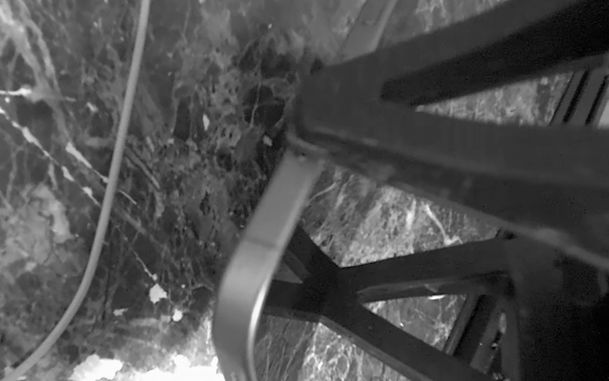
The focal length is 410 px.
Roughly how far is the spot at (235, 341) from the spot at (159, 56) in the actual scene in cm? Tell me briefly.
9.8 centimetres
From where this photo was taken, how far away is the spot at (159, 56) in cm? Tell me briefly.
13.1 centimetres or so.
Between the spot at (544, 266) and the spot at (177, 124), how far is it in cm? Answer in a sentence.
It comes to 12.4 centimetres.
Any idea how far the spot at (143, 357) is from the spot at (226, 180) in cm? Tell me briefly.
About 6.3 centimetres.
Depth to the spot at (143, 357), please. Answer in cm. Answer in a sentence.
That's 12.1 centimetres.
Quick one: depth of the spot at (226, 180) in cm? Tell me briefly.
14.6 centimetres or so.
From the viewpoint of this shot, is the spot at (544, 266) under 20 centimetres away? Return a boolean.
True
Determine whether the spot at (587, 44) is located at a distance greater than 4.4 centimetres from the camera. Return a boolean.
True
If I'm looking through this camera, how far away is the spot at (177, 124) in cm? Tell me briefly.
Around 13.4 centimetres.
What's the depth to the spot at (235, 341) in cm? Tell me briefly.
Close to 6.4 centimetres.
